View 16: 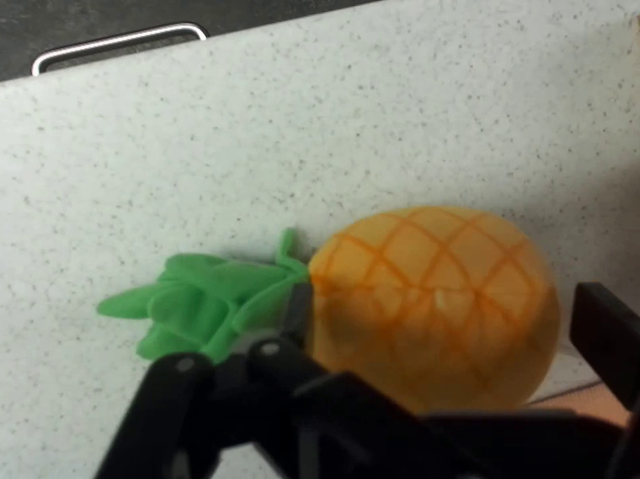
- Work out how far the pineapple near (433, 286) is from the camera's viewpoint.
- 6.1 inches
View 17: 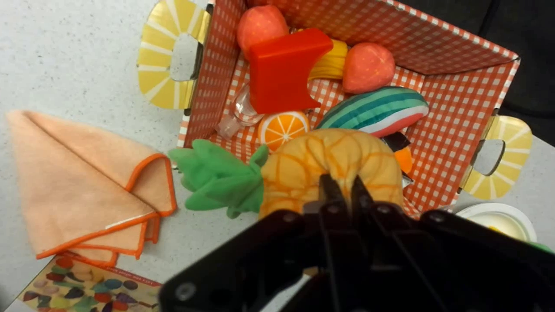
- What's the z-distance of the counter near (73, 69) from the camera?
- 12.4 inches
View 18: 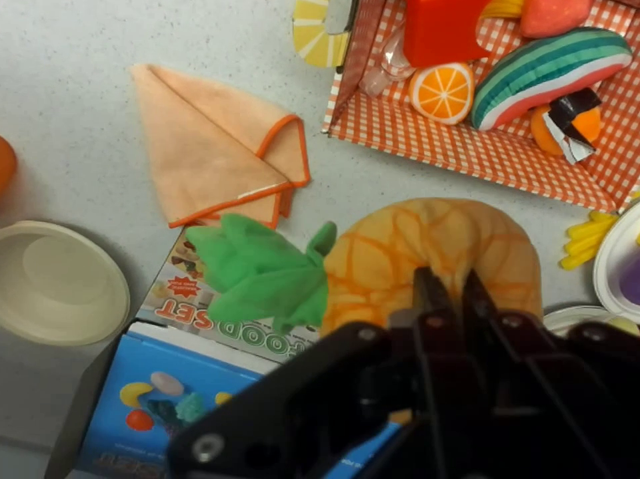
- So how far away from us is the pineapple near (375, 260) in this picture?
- 6.8 inches
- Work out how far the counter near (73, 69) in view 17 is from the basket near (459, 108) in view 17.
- 15.1 inches
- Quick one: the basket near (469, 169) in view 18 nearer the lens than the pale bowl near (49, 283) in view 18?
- yep
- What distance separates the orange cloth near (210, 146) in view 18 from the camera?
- 17.7 inches
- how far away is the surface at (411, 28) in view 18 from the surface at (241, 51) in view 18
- 6.1 inches
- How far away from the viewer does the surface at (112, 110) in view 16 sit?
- 8.0 inches
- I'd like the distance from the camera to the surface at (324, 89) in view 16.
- 8.3 inches
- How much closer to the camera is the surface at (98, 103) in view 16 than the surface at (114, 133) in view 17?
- 5.1 inches
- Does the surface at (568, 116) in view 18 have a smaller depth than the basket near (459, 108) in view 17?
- nope
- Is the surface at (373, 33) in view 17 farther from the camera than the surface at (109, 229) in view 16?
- yep
